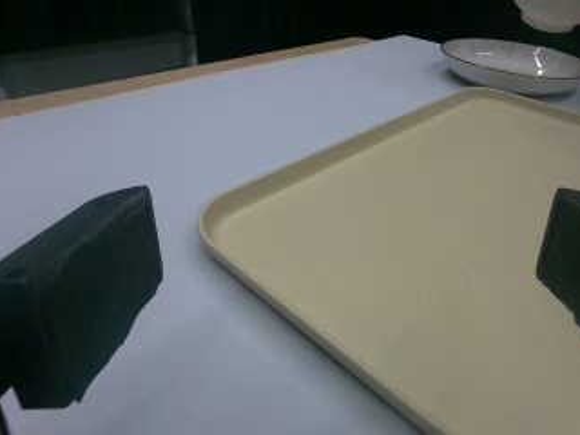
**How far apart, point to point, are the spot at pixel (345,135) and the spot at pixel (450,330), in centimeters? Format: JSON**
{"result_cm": 21.5}

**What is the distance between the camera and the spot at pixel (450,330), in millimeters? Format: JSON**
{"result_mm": 174}

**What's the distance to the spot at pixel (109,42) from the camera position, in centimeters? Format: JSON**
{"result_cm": 163.1}

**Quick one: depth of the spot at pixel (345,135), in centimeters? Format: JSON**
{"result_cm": 34.7}

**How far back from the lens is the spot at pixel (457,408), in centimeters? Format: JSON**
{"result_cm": 14.5}

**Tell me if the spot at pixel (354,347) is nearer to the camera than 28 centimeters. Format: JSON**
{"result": true}

